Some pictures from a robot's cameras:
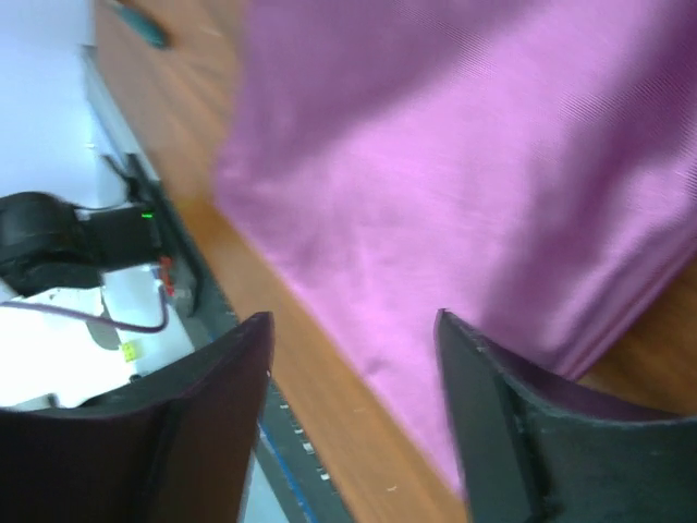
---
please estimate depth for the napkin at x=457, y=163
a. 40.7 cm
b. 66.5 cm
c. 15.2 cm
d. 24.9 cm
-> c
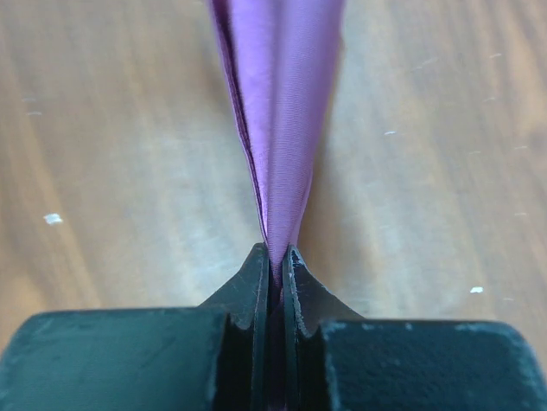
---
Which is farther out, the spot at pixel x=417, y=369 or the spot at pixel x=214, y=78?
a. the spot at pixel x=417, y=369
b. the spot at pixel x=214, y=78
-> b
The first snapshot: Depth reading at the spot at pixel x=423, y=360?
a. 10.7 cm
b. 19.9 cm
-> b
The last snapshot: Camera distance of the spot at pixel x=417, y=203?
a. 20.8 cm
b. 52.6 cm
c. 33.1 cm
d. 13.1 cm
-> a
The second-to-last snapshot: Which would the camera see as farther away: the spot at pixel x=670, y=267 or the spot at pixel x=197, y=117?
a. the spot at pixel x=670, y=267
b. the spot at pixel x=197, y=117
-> b
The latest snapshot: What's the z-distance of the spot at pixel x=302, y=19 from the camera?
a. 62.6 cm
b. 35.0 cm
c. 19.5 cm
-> c
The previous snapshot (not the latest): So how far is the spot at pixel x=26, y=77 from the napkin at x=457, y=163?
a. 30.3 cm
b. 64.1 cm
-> b
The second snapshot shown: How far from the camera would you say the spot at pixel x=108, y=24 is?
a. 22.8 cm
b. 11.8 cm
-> a
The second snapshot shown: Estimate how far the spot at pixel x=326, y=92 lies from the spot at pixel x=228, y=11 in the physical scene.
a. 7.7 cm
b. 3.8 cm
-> a
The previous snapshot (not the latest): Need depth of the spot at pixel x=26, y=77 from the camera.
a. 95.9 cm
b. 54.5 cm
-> b
